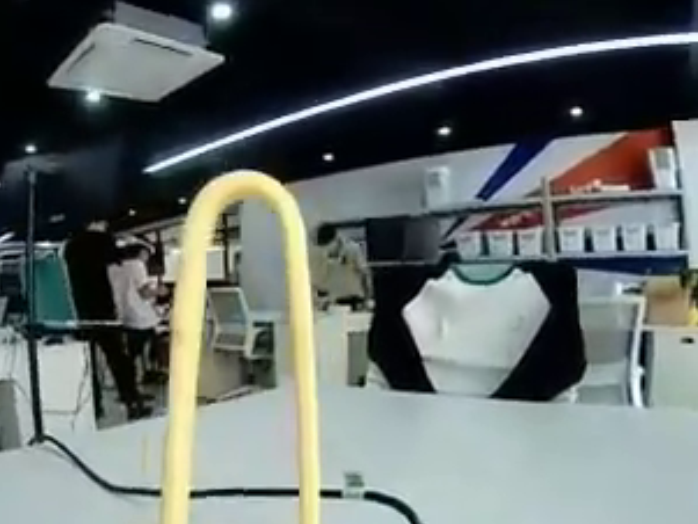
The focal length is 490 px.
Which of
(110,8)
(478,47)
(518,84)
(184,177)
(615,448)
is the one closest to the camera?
(615,448)

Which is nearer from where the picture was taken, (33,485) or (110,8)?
(33,485)

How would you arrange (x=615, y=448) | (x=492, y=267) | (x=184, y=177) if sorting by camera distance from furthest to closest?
(x=184, y=177) > (x=492, y=267) > (x=615, y=448)

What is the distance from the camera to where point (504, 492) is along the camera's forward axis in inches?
16.84

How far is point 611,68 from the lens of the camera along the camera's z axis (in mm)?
3843

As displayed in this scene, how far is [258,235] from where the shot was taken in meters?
5.79

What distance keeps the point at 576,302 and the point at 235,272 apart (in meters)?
5.37

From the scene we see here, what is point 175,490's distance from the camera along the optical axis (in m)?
0.08

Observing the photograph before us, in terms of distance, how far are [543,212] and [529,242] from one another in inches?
13.03

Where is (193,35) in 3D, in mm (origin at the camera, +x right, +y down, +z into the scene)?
(-934, -1521, 2863)

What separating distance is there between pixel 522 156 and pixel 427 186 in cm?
110.9

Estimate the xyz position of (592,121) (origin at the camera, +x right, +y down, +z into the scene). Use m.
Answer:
(2.649, -1.520, 4.607)

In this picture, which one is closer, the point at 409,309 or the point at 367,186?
the point at 409,309

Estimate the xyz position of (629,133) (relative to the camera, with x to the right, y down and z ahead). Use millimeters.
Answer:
(2883, -1339, 4227)

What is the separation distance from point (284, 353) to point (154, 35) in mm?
2309

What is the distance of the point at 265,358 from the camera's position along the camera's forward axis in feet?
12.04

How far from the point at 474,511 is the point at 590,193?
4.59 m

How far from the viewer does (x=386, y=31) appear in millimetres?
3432

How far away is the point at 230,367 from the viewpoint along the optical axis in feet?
12.93

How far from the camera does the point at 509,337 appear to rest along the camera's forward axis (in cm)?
93.3

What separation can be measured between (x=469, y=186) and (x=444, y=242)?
2.253 ft

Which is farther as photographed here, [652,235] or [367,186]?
[367,186]

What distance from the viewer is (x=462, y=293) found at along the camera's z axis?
1.02m
